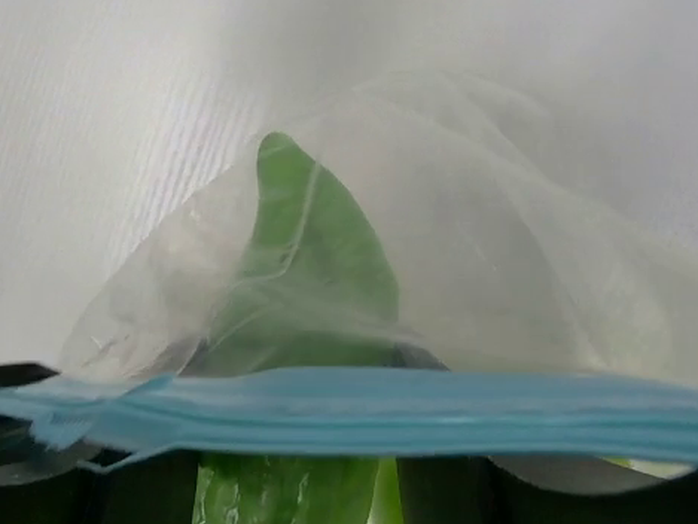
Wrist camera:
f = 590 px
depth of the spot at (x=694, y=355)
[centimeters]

It's roughly 22 centimeters from the lens.

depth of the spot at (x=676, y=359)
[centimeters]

It's roughly 23 centimeters from the lens.

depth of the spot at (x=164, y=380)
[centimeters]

It's roughly 11 centimeters from the lens.

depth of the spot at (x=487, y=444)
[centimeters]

It's roughly 8 centimeters from the lens.

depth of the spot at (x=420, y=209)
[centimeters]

It's roughly 24 centimeters from the lens.

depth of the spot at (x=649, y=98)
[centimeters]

It's roughly 22 centimeters from the lens.

